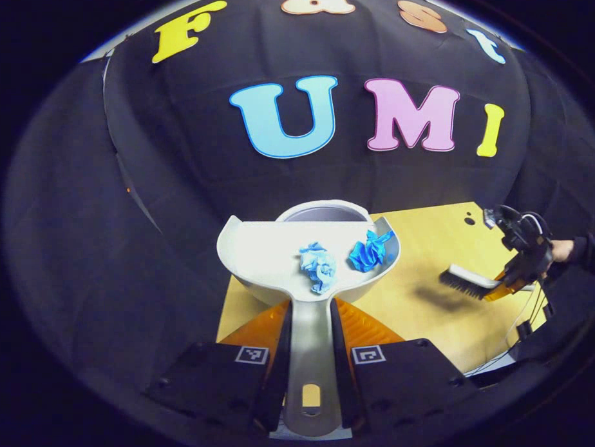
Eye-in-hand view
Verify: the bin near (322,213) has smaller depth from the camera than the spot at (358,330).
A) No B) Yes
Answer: A
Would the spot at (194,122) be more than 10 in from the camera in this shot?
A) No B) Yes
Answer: B
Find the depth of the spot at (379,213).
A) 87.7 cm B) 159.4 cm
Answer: A
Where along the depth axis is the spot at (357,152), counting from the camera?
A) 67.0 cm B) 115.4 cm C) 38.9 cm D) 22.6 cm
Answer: A
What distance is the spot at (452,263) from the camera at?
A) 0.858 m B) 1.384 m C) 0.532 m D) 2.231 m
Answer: C
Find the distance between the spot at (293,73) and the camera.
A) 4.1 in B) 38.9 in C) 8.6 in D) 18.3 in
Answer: D
